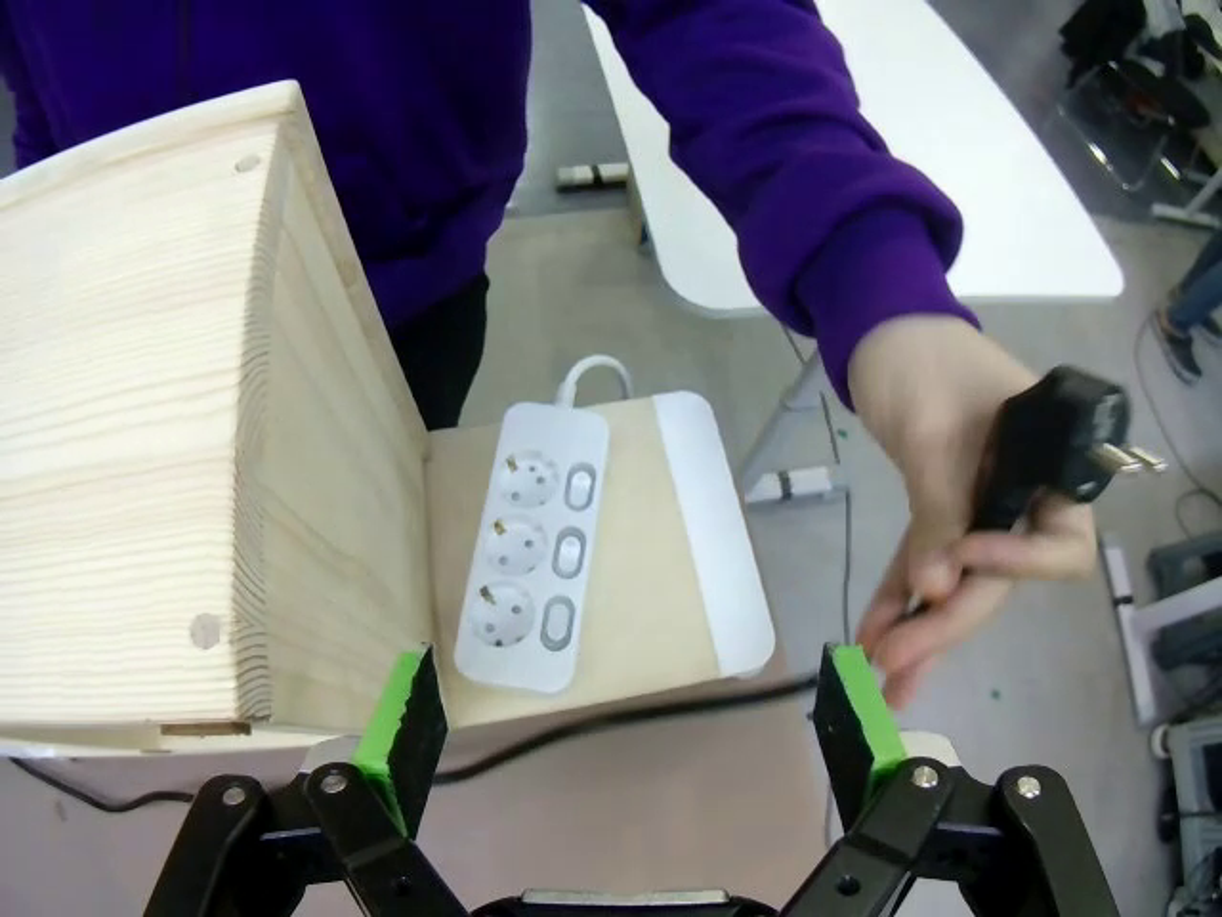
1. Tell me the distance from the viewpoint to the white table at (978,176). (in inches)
27.5 inches
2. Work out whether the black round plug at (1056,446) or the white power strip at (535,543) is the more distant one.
the white power strip
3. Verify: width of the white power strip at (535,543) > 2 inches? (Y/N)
Y
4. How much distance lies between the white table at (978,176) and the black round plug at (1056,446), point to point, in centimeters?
68.4 centimeters
